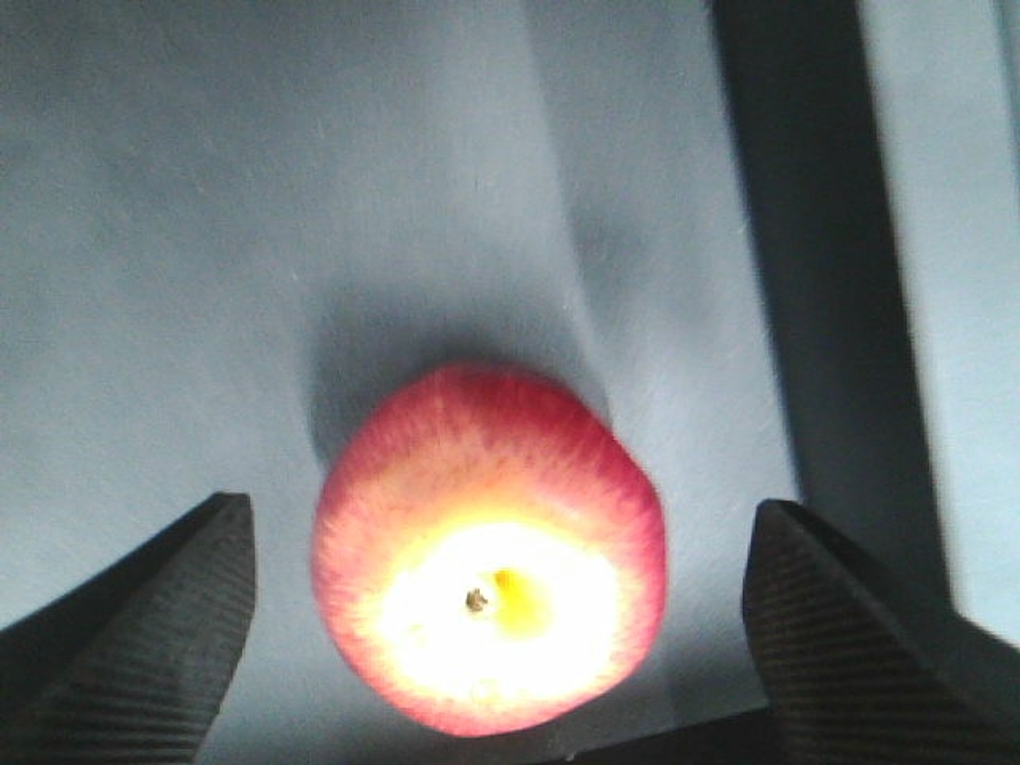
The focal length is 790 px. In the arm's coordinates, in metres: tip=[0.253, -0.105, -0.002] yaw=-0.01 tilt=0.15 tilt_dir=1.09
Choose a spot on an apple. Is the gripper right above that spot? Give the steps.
Apple: at (490, 550)
Spot straight below the gripper: (507, 499)
Error right in the picture ≈ -0.003 m
Error up in the picture ≈ -0.010 m
Picture right, in the arm's axes = (cos(yaw), sin(yaw)) = (cos(-0.01), sin(-0.01)) = (1.000, -0.010)
Picture up, in the arm's axes = (-sin(yaw), cos(yaw)) = (0.010, 1.000)
Move = error right · picture right + error up · picture up = -0.003 · (1.000, -0.010) + (-0.010) · (0.010, 1.000) = (-0.003, -0.010) m
New position = tip + move = (0.253, -0.105) + (-0.003, -0.010) = (0.250, -0.115) m
Distance to move = √((-0.003)² + (-0.010)²) = 0.010 m
Lined up (within 0.02 m)? 0.010 < 0.02, so yes
